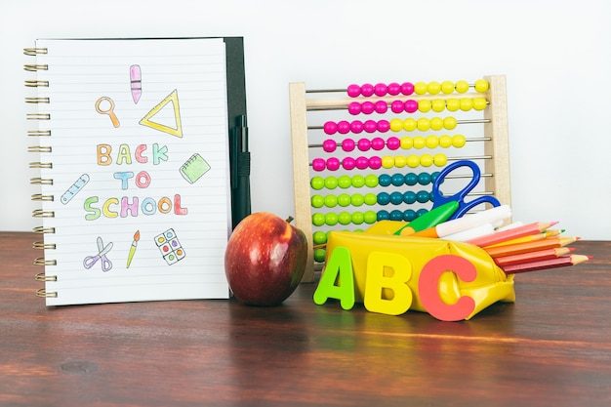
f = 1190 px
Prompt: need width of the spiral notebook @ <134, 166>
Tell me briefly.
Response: Looks like 169 millimeters.

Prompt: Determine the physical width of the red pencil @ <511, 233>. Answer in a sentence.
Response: That'd be about 8 millimeters.

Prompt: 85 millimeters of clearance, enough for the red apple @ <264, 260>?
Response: Yes

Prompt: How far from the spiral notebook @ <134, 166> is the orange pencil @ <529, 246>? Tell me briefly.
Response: Roughly 340 millimeters.

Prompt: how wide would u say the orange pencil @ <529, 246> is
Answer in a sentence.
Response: I'd estimate 7 millimeters.

